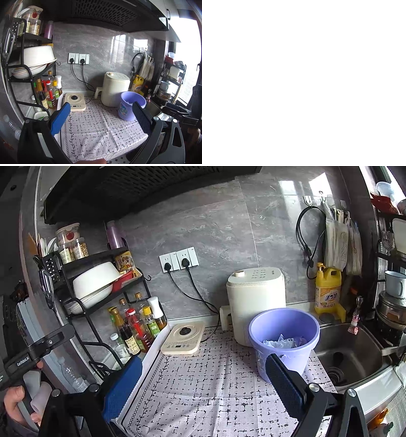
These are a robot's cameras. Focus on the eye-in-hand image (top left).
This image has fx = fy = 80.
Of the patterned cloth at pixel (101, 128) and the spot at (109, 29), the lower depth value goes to the patterned cloth at pixel (101, 128).
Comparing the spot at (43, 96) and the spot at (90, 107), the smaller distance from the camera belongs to the spot at (43, 96).
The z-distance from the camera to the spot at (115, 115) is 547 millimeters.
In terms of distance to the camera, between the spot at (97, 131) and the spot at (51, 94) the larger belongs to the spot at (51, 94).
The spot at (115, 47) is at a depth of 671 millimeters.
